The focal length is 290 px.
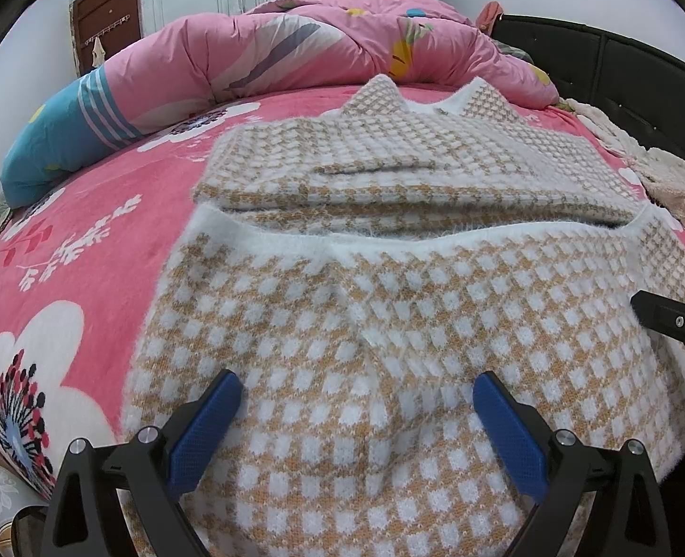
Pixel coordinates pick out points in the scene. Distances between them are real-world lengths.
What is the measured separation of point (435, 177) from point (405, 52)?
602 mm

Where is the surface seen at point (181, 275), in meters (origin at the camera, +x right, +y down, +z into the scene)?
(-0.068, -0.002, 0.110)

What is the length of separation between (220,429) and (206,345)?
34 mm

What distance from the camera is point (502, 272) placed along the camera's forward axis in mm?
113

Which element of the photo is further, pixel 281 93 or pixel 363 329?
pixel 281 93

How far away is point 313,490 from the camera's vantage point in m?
0.07

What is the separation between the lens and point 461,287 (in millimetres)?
114

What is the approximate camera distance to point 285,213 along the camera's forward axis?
6.01 inches

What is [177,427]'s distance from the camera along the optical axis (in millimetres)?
67

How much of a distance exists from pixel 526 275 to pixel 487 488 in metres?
0.09

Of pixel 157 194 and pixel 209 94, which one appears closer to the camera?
pixel 157 194

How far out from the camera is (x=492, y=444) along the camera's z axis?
0.259ft

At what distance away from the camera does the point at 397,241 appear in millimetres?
135

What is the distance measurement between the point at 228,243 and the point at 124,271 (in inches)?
4.05

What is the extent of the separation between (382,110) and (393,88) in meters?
0.06

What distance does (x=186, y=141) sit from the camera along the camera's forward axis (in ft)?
1.21

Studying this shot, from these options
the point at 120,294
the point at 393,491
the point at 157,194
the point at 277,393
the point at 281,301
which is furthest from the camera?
the point at 157,194

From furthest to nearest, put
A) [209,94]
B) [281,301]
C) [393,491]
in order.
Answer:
[209,94] → [281,301] → [393,491]

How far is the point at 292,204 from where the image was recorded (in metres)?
0.15

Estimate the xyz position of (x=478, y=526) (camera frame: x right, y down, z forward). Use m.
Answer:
(0.043, 0.079, 0.060)

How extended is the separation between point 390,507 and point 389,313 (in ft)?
0.24

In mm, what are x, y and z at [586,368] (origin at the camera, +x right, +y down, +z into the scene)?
(95, 34, 79)

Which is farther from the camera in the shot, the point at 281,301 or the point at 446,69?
the point at 446,69
